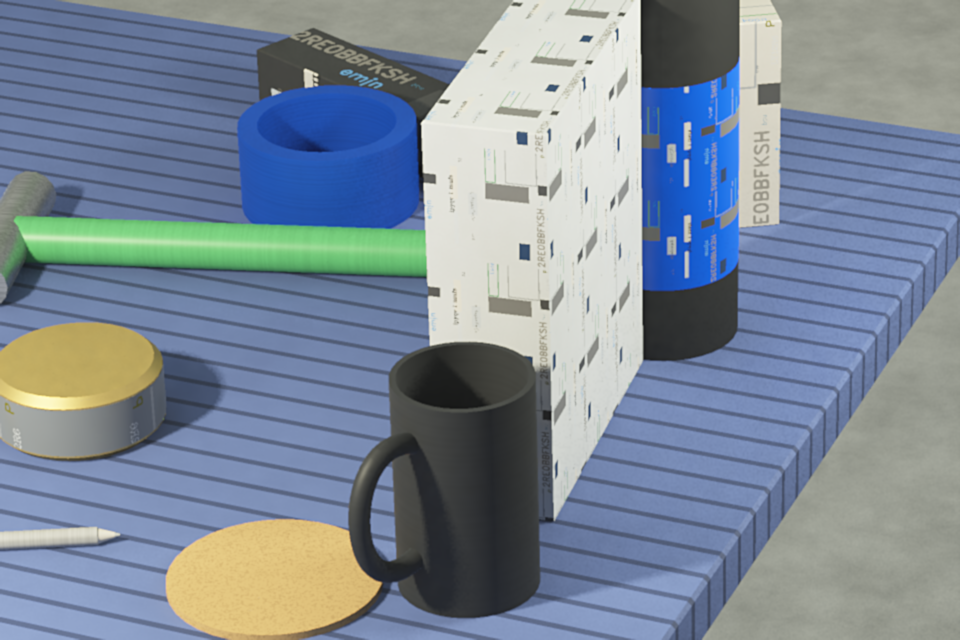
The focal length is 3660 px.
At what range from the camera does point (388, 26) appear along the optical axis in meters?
3.992

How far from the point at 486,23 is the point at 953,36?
0.505m

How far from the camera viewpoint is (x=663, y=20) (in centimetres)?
175.2

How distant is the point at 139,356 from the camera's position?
178.5cm

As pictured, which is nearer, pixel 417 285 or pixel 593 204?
pixel 593 204

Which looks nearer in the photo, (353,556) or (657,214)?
(353,556)

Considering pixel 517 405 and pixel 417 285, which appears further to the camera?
pixel 417 285

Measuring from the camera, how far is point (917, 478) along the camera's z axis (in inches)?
122.35

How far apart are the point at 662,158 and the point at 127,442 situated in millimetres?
294

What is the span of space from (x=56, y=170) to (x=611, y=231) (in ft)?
1.424

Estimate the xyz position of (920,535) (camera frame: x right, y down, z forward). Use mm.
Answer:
(364, 178, 3026)

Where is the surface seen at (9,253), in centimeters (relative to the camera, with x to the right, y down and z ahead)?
(-24.6, -3.5, 191.7)

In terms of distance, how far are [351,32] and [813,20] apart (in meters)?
0.502

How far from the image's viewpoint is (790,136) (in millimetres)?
2069

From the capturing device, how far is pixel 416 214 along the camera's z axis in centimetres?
199.4

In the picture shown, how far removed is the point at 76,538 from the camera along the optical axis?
66.60 inches

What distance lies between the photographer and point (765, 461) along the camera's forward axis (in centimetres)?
174.8
